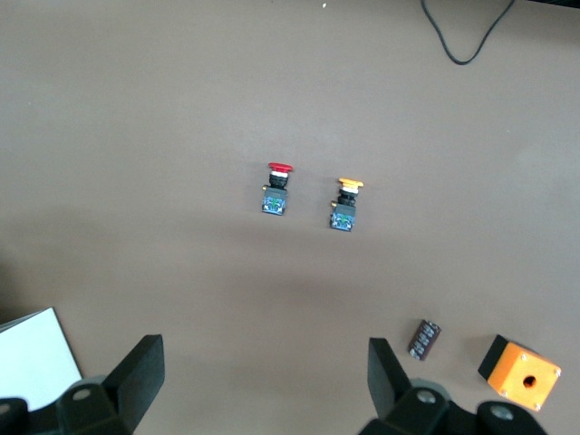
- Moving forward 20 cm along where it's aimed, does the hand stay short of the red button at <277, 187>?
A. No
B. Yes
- B. Yes
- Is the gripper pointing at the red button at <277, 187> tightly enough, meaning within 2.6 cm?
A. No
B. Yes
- A. No
